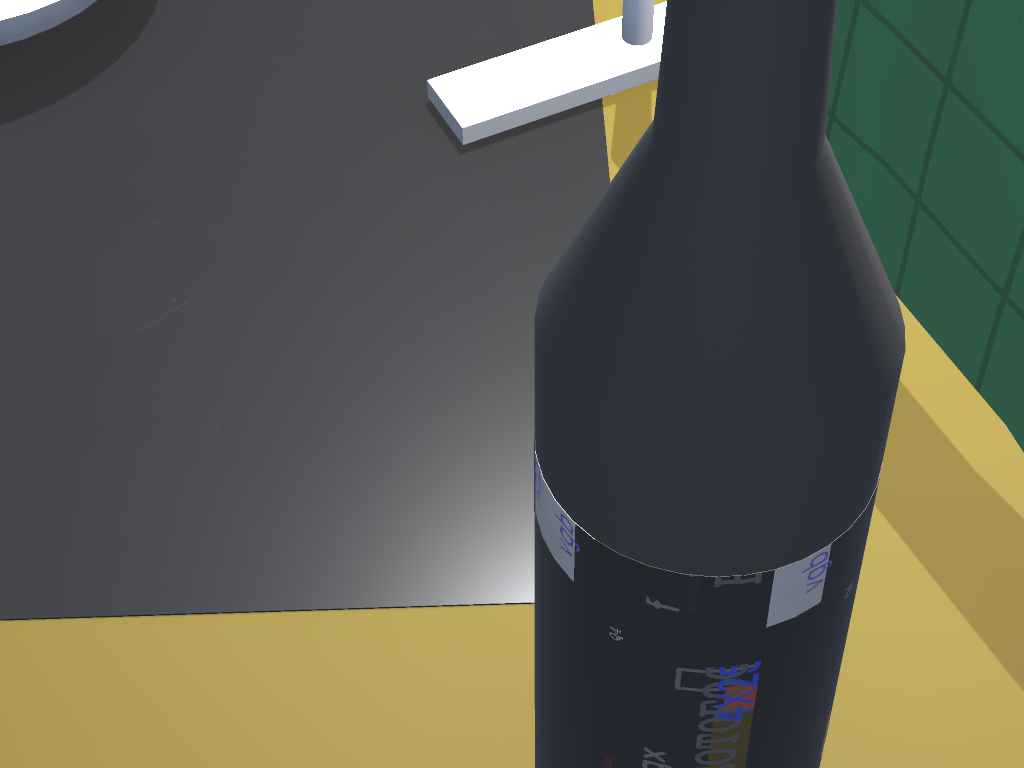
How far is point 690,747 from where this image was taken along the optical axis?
460 mm

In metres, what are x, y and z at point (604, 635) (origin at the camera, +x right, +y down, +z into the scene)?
(0.020, 0.056, 0.440)

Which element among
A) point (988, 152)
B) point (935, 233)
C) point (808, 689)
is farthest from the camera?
point (935, 233)

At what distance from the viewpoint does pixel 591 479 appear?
40.4 centimetres

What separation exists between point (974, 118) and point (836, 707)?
0.169 meters

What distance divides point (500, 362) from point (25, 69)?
9.29 inches

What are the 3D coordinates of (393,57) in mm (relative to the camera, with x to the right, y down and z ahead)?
(-45, -124, 757)

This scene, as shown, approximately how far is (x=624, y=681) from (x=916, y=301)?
0.647 feet

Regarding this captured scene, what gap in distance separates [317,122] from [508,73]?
7.3cm

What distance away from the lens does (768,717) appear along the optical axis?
0.457m

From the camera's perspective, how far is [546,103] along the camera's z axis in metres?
0.725

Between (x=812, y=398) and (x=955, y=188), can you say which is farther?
(x=955, y=188)

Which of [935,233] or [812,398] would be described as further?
[935,233]

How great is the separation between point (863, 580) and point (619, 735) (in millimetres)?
153

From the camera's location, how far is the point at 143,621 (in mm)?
586

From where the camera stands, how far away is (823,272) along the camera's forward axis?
0.372 meters

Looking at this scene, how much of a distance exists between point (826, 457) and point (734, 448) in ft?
0.067

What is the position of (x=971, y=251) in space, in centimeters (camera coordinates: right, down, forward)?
(12.9, -3.7, 55.7)

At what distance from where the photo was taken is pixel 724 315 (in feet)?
1.215

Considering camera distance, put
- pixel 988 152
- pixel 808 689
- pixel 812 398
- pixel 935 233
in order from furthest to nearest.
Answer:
pixel 935 233 > pixel 988 152 > pixel 808 689 > pixel 812 398

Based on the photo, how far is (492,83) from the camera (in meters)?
0.728

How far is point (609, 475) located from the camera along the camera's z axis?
0.398 meters

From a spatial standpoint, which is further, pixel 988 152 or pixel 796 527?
pixel 988 152
